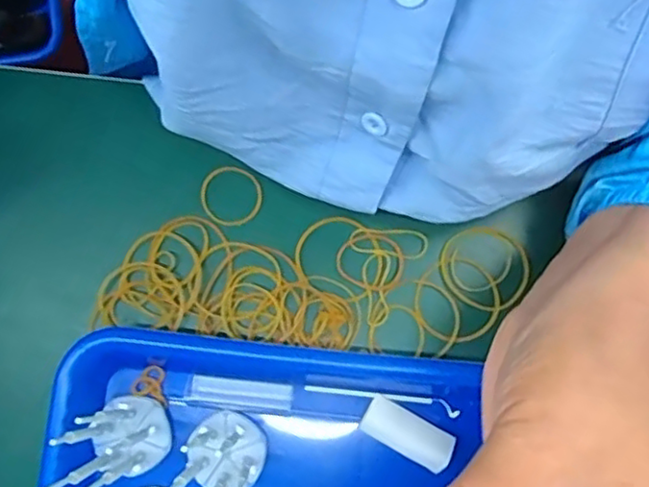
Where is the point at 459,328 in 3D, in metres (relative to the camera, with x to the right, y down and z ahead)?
(0.070, 0.044, 0.336)

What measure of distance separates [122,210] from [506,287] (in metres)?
0.214

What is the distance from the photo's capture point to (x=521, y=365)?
0.217 meters

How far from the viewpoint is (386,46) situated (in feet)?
0.795

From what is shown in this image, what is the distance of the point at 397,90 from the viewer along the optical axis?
10.03 inches

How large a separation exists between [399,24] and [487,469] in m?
0.156

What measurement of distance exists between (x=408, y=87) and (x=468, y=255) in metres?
0.124

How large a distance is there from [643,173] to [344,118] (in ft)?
0.428

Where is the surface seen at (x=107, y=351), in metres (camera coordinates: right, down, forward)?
(-0.111, 0.055, 0.326)

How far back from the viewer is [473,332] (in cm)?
34.0

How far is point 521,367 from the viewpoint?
0.217 metres

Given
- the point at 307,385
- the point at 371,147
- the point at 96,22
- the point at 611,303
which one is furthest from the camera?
the point at 307,385

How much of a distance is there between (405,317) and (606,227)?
4.59 inches

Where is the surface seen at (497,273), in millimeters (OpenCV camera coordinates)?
(92, 16, 345)

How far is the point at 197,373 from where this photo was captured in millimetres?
337

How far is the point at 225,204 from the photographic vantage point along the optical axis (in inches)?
13.84

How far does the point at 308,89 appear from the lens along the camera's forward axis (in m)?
0.278

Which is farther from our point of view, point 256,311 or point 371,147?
point 256,311

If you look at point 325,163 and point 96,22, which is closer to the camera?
point 96,22

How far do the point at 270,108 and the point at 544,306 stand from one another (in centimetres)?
14.4

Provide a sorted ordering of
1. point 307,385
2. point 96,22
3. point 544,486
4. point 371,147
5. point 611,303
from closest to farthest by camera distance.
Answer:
point 544,486 < point 611,303 < point 96,22 < point 371,147 < point 307,385

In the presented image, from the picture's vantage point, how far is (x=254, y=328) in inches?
13.28

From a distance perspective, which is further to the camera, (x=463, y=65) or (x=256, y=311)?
(x=256, y=311)
